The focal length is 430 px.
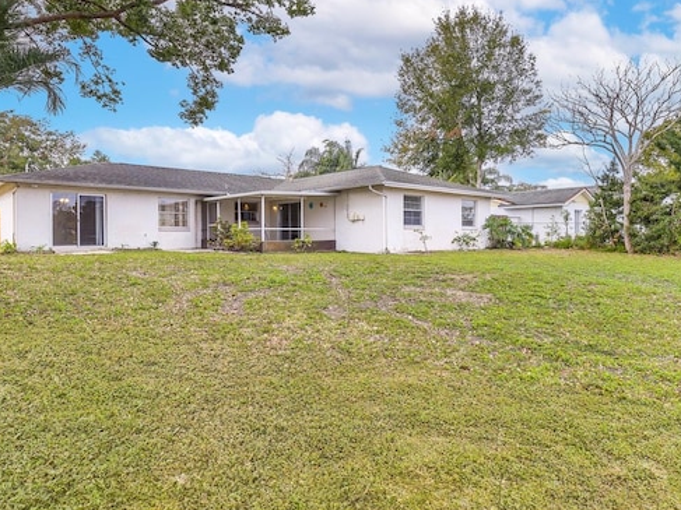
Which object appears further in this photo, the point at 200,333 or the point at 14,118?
the point at 14,118

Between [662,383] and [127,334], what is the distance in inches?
228

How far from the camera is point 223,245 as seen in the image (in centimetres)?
1597

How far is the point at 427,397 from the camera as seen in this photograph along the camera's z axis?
392 centimetres

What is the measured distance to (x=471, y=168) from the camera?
2965 cm

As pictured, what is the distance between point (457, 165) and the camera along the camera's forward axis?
95.2 feet

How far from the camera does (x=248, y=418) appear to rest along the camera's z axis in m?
3.50

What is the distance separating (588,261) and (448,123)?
17.6 meters

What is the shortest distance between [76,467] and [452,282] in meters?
6.82

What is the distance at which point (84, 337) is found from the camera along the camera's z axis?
5.08m

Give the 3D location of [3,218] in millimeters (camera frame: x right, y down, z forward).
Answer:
(-11205, -1225, 14374)

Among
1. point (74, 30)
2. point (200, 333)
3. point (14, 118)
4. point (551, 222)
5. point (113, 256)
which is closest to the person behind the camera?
point (200, 333)

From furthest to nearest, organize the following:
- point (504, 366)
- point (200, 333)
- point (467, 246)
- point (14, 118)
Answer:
point (14, 118) > point (467, 246) > point (200, 333) > point (504, 366)

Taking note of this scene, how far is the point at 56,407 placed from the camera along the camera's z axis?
356 centimetres

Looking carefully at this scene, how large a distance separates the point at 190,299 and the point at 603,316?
20.4 feet

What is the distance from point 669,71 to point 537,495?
1947cm

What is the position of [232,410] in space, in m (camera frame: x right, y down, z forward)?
(-0.89, 1.28, 3.63)

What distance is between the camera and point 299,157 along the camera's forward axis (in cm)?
3513

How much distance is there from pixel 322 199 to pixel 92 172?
8.37 m

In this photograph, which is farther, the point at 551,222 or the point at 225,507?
the point at 551,222

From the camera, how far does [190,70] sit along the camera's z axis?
10.1 metres

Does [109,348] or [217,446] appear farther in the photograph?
[109,348]

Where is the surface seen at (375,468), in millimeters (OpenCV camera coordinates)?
(229, 1395, 2885)
